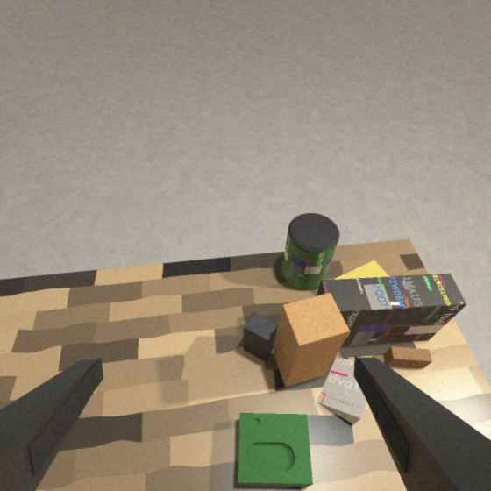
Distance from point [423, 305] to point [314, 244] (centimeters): 15.3
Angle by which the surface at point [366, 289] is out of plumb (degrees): 90
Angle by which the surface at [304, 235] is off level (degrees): 0
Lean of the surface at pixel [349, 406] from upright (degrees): 56
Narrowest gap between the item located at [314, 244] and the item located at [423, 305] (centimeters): 4.8
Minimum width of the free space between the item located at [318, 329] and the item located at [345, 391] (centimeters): 0.5
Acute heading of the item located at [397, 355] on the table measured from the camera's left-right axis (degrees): 4
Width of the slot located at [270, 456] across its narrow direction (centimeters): 2.8
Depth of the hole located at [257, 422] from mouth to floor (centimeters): 0.4
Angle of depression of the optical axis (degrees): 52
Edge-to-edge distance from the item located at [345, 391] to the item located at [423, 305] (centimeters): 1.5
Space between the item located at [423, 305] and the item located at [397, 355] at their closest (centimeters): 1.5
